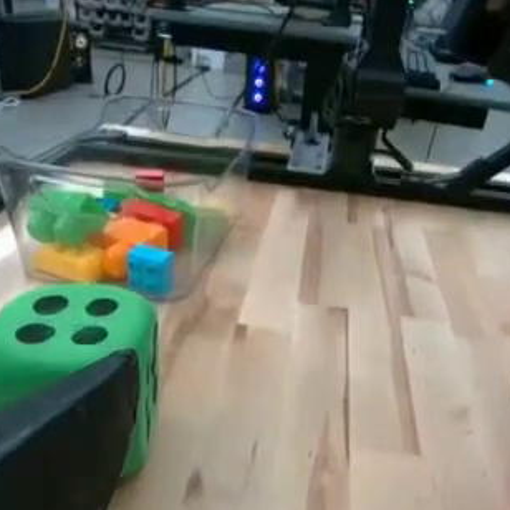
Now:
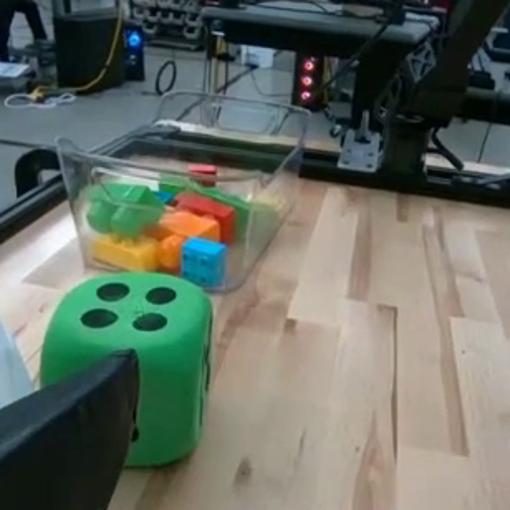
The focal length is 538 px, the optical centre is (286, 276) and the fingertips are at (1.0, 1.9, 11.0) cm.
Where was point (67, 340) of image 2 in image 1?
[0, 358]
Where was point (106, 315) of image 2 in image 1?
[43, 330]
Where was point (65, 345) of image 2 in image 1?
out of view
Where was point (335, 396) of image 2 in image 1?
[287, 402]
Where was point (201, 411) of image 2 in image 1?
[148, 423]
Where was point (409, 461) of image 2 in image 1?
[362, 463]
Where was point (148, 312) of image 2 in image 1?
[88, 324]
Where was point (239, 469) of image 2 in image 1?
[189, 481]
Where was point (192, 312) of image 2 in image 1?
[136, 322]
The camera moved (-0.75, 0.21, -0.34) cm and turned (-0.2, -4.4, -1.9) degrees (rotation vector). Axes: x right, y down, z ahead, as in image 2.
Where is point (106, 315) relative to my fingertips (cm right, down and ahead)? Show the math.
Same point in image 1: (43, 330)
Lens distortion: small, but there's too little parallax to triangulate reliably
Depth by eye ≈ 27.2 cm
Right of the camera = (x - centre x) × depth / focal length = (106 - 286) × 27.2 / 538 = -9.1 cm
Down from the camera = (y - centre y) × depth / focal length = (315 - 276) × 27.2 / 538 = 2.0 cm
From the fingertips = (right, down, depth) - fingertips = (-9.1, 2.0, 27.2) - (1.0, 1.9, 11.0) = (-10.1, 0.1, 16.2) cm
Between the fingers? no
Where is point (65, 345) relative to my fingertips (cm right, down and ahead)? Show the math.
Same point in image 1: out of view, so can't triangulate
Depth by eye ≈ 25.4 cm
Right of the camera = (x - centre x) × depth / focal length = (65 - 286) × 25.4 / 538 = -10.4 cm
Down from the camera = (y - centre y) × depth / focal length = (345 - 276) × 25.4 / 538 = 3.3 cm
From the fingertips = (right, down, depth) - fingertips = (-10.4, 3.3, 25.4) - (1.0, 1.9, 11.0) = (-11.4, 1.4, 14.4) cm
Between the fingers? no
